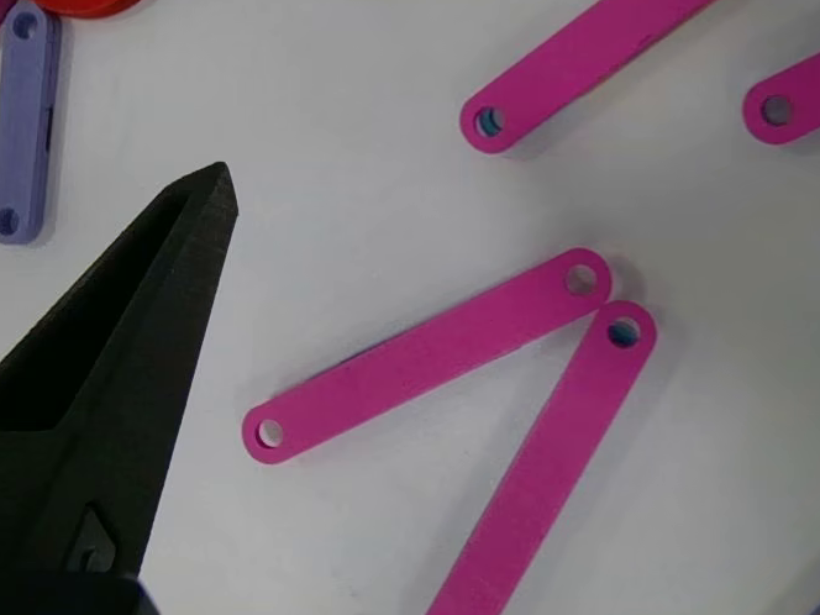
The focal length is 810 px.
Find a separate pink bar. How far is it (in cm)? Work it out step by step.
Position in the image: (500, 548)
Opposite edges: (511, 465), (568, 497)
Size in the image = √((568 - 511)² + (497 - 465)²) = 65 px
True size ≈ 1.9 cm
Distance from the camera = focal length × true size / size in the image = 810 × 1.9 / 65 = 23.7 cm
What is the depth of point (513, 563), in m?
0.243
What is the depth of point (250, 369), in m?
0.272
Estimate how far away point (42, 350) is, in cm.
8.7
